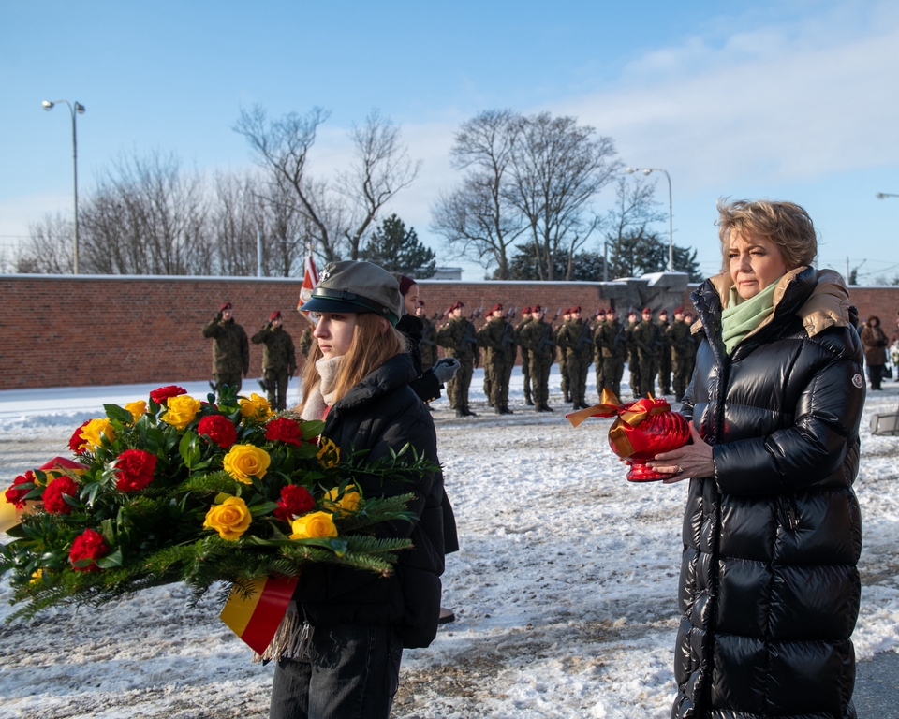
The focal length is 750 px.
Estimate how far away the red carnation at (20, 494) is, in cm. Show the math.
Edge pixels: (31, 471), (9, 502)
Real size ~ 9.0 cm
Apparent size = sqrt((31 - 9)**2 + (502 - 471)**2) = 38 px
Distance = focal length * real size / apparent size = 750 * 9.0 / 38 = 177.6 cm
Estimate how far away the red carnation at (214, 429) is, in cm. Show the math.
Edge pixels: (200, 418), (235, 440)
Real size ~ 9.7 cm
Apparent size = sqrt((235 - 200)**2 + (440 - 418)**2) = 41 px
Distance = focal length * real size / apparent size = 750 * 9.7 / 41 = 177.4 cm
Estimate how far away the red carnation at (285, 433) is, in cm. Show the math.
Edge pixels: (265, 433), (302, 433)
Real size ~ 8.9 cm
Apparent size = 302 - 265 = 37 px
Distance = focal length * real size / apparent size = 750 * 8.9 / 37 = 180.4 cm
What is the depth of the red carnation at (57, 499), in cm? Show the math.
Edge pixels: (62, 475), (62, 513)
Real size ~ 8.4 cm
Apparent size = 513 - 475 = 38 px
Distance = focal length * real size / apparent size = 750 * 8.4 / 38 = 165.8 cm
